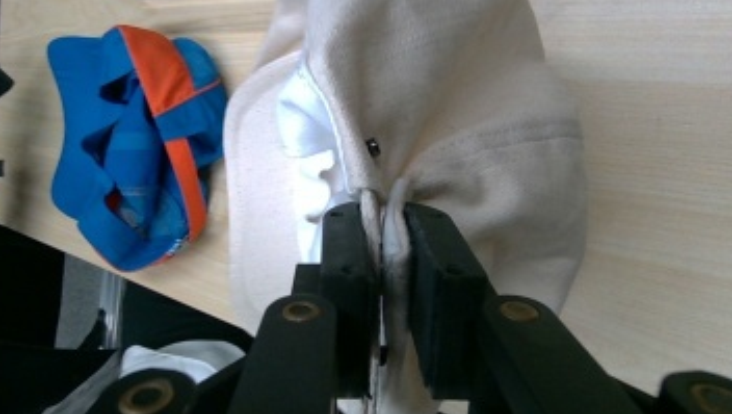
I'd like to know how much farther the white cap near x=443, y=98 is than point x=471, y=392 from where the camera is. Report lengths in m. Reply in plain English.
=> The depth of the white cap near x=443, y=98 exceeds that of point x=471, y=392 by 0.046 metres.
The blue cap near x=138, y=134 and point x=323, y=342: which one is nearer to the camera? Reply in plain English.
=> From the camera's viewpoint, the closer of the blue cap near x=138, y=134 and point x=323, y=342 is point x=323, y=342.
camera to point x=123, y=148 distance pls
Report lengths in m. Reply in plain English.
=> Point x=123, y=148 sits 0.340 metres from the camera.
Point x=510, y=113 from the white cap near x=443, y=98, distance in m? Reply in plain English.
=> The actual distance between point x=510, y=113 and the white cap near x=443, y=98 is close to 0.021 metres.
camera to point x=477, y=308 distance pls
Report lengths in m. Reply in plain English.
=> The camera's distance to point x=477, y=308 comes out to 0.076 metres.
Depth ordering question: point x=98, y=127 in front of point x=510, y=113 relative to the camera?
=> No
